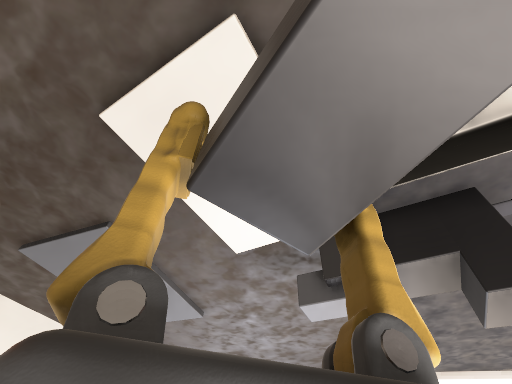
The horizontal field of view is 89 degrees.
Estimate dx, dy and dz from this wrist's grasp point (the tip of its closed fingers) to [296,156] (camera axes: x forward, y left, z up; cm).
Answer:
(-5.6, -0.7, -1.0)

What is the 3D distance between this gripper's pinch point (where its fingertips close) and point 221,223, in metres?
0.300

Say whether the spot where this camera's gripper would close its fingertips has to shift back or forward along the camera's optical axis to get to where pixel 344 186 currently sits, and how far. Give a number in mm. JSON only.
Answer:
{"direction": "back", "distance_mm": 50}

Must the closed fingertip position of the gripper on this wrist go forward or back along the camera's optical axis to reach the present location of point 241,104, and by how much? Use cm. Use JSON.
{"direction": "back", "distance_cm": 6.4}

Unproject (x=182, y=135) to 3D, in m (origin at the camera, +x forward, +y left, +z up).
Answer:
(0.104, 0.029, 0.023)

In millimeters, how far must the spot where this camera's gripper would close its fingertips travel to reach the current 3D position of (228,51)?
169

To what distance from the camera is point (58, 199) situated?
0.423 metres

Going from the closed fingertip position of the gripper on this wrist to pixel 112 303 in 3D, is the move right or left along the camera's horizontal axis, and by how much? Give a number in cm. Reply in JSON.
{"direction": "left", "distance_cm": 3.4}

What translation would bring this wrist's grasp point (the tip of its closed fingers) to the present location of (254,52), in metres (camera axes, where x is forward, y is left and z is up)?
(0.118, 0.006, 0.114)

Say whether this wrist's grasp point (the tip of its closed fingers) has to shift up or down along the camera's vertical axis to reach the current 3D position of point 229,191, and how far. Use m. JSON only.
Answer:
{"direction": "down", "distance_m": 0.021}

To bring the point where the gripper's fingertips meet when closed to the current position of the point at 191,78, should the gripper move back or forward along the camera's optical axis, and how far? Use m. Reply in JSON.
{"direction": "forward", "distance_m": 0.139}

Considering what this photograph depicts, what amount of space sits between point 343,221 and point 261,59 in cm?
6.1

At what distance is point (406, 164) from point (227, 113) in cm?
5.9

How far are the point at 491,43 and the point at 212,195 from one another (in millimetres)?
83

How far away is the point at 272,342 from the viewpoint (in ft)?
2.430

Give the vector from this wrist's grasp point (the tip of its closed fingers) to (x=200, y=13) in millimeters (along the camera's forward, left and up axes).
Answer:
(116, 58, 150)

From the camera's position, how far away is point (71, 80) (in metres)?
0.298

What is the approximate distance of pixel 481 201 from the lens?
1.079ft

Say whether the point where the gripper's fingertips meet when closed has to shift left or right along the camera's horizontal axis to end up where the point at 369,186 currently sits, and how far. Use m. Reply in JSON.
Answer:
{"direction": "right", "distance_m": 0.032}

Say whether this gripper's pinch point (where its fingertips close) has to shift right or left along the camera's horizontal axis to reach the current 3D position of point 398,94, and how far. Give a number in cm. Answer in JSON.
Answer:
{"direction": "right", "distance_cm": 3.2}
